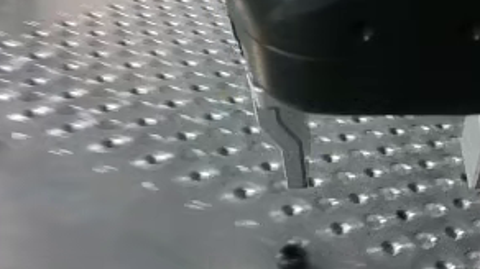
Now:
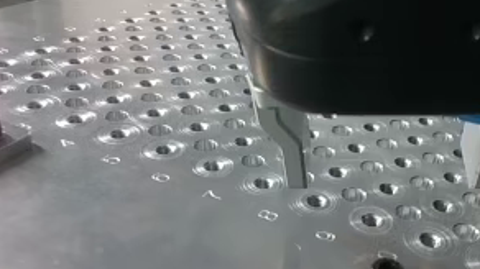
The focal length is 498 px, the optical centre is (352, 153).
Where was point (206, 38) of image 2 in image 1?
[165, 34]
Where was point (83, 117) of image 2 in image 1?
[42, 112]
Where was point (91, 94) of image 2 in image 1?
[50, 90]
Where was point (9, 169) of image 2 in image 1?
out of view
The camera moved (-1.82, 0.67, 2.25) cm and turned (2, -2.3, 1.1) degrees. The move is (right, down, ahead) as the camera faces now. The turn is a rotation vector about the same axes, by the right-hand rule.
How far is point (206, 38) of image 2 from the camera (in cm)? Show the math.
In image 1: (165, 34)
Lens distortion: small
With the camera's turn undone = (165, 34) rotated by (-2, 2.3, -1.1) degrees = (187, 57)
Shift in x = 187 - 206 = -19 px
Pixels from centre = 187 - 352 = -165 px
Depth = (focal length × move right - pixels from centre × move ahead) / shift = (498 × (-1.82) - (-165) × 2.25) / (-19) = (-906.36 - (-371.25)) / (-19) = -535.11 / (-19) = 28.2 cm
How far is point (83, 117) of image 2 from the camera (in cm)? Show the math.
In image 1: (42, 112)
Lens distortion: small
With the camera's turn undone = (42, 112) rotated by (-2, 2.3, -1.1) degrees = (69, 136)
Shift in y = 136 - 117 = 19 px
Pixels from centre = 136 - 153 = -17 px
Depth = (focal length × move down - pixels from centre × move ahead) / shift = (498 × 0.67 - (-17) × 2.25) / 19 = (333.66 - (-38.25)) / 19 = 371.91 / 19 = 19.6 cm
